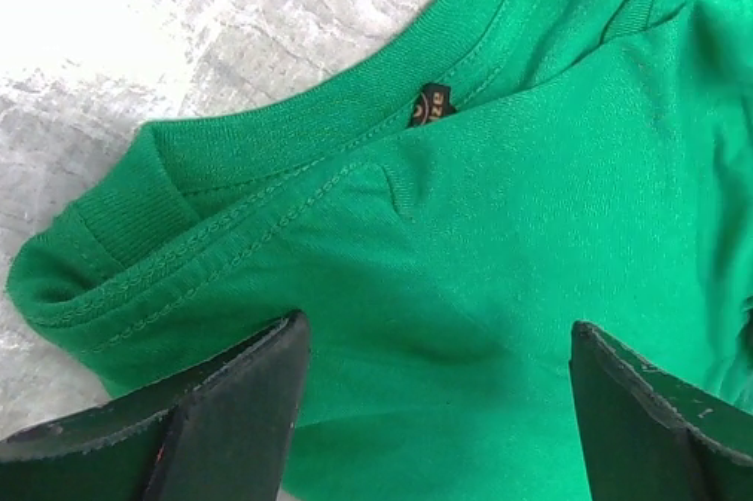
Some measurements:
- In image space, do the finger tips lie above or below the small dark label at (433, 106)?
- In the picture, the finger tips are below the small dark label at (433, 106).
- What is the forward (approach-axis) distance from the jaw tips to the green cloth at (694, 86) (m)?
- That'd be 0.103 metres.
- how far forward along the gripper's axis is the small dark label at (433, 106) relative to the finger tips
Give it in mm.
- The small dark label at (433, 106) is 52 millimetres ahead.
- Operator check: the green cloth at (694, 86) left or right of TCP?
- I'd say right.
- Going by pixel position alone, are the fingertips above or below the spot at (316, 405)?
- In the frame, the fingertips are above the spot at (316, 405).
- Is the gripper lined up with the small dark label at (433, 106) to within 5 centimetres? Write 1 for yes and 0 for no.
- 1
